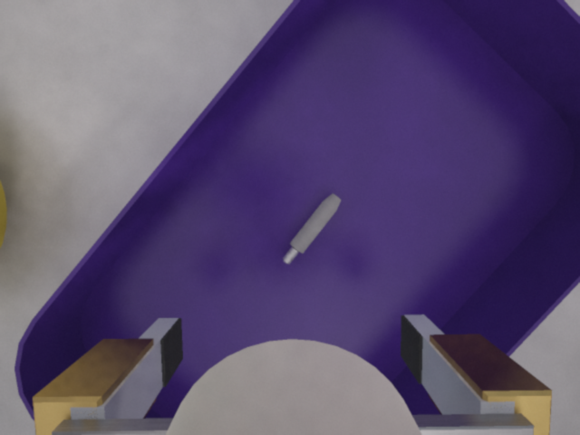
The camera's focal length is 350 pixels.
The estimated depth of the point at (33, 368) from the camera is 17.8 cm.
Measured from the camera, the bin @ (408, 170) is 21.6 cm away.
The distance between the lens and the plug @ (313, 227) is 20.8 cm.
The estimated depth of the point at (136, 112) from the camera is 21.1 cm.
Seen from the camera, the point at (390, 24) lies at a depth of 20.7 cm.
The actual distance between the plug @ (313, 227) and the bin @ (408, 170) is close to 6.9 cm.
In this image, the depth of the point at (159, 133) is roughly 21.3 cm.
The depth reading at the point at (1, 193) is 18.5 cm.
